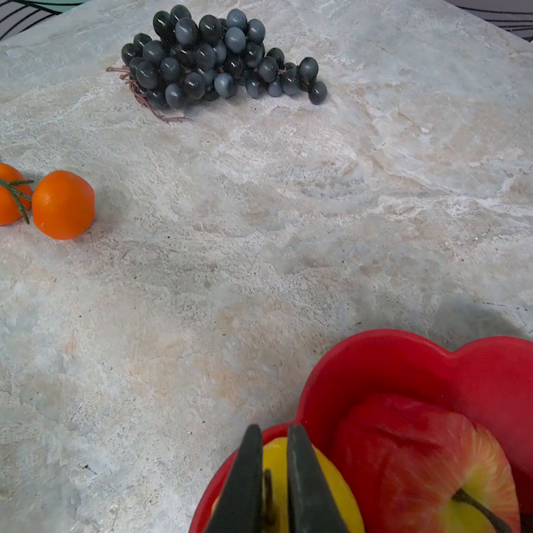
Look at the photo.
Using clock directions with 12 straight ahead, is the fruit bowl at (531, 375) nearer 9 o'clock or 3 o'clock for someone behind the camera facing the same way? 3 o'clock
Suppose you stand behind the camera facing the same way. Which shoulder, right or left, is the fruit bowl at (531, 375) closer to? Right
